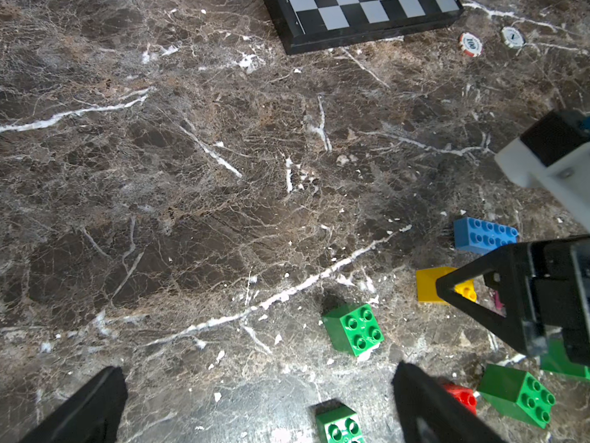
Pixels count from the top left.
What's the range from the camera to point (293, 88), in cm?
34.3 cm
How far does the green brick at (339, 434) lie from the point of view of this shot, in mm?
239 mm
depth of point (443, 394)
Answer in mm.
83 mm
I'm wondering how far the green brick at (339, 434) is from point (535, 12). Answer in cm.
69.9 cm
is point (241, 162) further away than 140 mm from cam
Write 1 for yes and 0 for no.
1
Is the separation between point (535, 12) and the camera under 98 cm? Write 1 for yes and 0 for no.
1
